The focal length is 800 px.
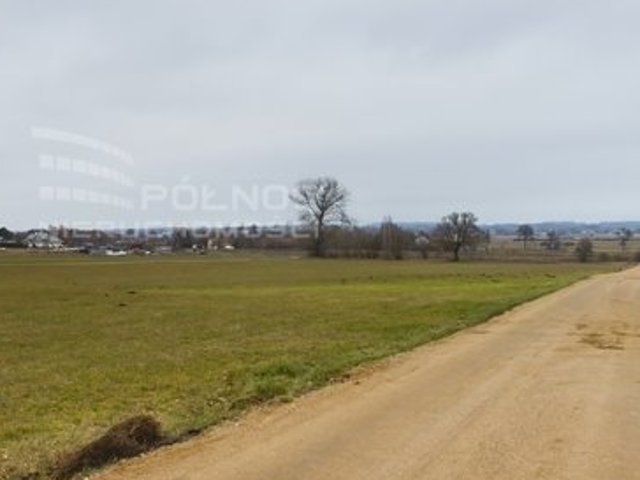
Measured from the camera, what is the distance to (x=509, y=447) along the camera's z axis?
7.34m

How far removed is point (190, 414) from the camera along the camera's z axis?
8.93 metres

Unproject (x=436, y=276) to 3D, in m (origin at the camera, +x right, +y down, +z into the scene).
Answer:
(7.28, 2.37, 56.17)

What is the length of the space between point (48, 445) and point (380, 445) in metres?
3.13

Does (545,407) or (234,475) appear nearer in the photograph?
(234,475)

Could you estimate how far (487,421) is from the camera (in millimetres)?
8431

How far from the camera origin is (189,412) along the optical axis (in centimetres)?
905

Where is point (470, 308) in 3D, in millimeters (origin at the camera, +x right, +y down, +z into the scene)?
(4141, 1956, 24822)

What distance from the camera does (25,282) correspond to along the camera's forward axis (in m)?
44.3

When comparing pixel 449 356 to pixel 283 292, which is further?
pixel 283 292

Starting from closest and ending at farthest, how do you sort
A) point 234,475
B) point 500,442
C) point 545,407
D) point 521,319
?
point 234,475 < point 500,442 < point 545,407 < point 521,319

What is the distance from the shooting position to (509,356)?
44.8 feet

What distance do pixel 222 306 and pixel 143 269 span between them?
3853cm

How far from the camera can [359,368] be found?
12236 mm

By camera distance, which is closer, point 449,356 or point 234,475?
point 234,475

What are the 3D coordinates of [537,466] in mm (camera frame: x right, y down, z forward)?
(1593, 1733, 6729)

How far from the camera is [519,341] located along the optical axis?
15726mm

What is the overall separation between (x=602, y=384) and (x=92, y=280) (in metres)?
40.8

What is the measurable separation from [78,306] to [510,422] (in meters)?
22.3

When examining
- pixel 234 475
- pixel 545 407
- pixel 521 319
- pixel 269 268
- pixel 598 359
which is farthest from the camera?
pixel 269 268

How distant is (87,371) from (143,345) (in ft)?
12.6

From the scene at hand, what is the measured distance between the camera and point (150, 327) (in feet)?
68.3

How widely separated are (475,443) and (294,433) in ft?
5.25
